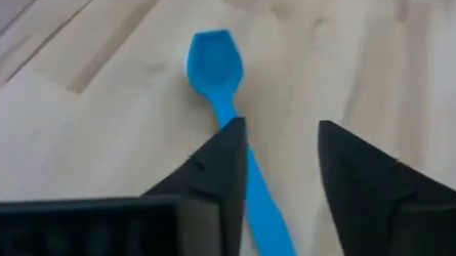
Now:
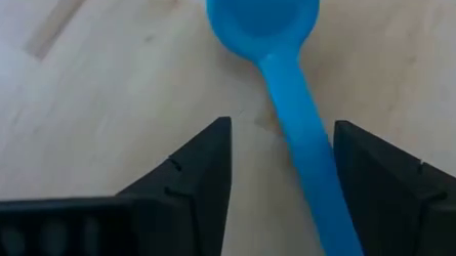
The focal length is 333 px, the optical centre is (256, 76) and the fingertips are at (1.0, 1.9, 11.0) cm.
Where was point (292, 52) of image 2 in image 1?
[228, 95]
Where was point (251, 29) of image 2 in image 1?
[209, 81]
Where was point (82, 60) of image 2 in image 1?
[105, 96]
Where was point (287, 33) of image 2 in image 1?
[226, 85]
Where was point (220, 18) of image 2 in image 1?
[194, 75]
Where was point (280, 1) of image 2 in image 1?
[223, 70]
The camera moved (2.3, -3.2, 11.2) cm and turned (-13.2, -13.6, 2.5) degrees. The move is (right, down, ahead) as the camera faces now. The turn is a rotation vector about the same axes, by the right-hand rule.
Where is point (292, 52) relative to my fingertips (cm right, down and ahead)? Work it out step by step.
Match in image 1: (228, 95)
Lens distortion: small
Corrected for the turn = (228, 95) rotated by (13.2, 13.6, -2.5) degrees = (307, 17)
Shift in y = 17 - 52 = -35 px
Pixels from centre = 17 - 76 = -59 px
Depth = (focal length * move down - pixels from centre * move ahead) / shift = (333 * (-3.2) - (-59) * 11.2) / (-35) = (-1065.6 - (-660.8)) / (-35) = -404.8 / (-35) = 11.6 cm
Right of the camera = (x - centre x) * depth / focal length = (292 - 256) * 11.6 / 333 = 1.3 cm
Down from the camera = (y - centre y) * depth / focal length = (52 - 76) * 11.6 / 333 = -0.8 cm
Offset = (right, down, depth) - fingertips = (1.3, -0.8, 11.6) - (1.0, 1.9, 11.0) = (0.3, -2.7, 0.6) cm
If I closed now, would that point be between the fingertips? no
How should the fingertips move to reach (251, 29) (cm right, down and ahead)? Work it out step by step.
Match in image 1: (209, 81)
Lens distortion: small
Corrected for the turn = (209, 81) rotated by (13.2, 13.6, -2.5) degrees = (287, 3)
Shift in x = 287 - 251 = 36 px
Pixels from centre = 287 - 256 = 31 px
Depth = (focal length * move right - pixels from centre * move ahead) / shift = (333 * 2.3 - 31 * 11.2) / 36 = (765.9 - 347.2) / 36 = 418.7 / 36 = 11.6 cm
Right of the camera = (x - centre x) * depth / focal length = (251 - 256) * 11.6 / 333 = -0.2 cm
Down from the camera = (y - centre y) * depth / focal length = (29 - 76) * 11.6 / 333 = -1.6 cm
Offset = (right, down, depth) - fingertips = (-0.2, -1.6, 11.6) - (1.0, 1.9, 11.0) = (-1.2, -3.5, 0.6) cm
If I closed now, would that point be between the fingertips? no
